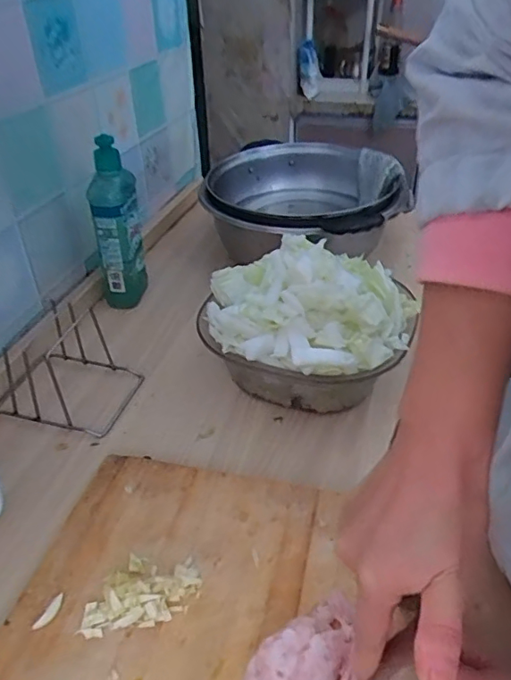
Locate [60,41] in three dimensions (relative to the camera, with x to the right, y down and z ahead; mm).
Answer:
(-215, -330, 596)

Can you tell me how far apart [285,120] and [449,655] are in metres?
1.601

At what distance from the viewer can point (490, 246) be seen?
264 millimetres

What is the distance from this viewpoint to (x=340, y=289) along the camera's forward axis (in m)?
0.497

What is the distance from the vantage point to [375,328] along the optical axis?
49.9 cm

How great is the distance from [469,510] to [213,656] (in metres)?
0.194

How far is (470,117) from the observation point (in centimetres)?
25.8

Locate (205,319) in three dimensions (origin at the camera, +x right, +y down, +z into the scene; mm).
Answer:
(-51, -21, 552)

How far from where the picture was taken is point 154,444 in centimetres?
51.4

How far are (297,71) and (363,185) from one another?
98.3 cm

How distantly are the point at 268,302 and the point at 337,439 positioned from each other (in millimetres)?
147

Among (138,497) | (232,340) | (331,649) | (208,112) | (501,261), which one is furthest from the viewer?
(208,112)

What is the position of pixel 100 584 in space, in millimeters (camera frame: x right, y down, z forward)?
(-111, 175, 387)

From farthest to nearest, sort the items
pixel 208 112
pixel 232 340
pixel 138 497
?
pixel 208 112 > pixel 232 340 > pixel 138 497

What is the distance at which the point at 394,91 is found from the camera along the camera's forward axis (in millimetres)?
1442

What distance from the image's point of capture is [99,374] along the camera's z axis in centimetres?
60.5

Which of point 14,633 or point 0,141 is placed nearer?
point 14,633

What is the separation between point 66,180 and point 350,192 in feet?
1.343

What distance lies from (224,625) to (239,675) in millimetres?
34

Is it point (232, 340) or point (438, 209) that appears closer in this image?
point (438, 209)

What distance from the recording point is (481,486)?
26.2 cm

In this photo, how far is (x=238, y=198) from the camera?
32.22 inches

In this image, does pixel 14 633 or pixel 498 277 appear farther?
pixel 14 633
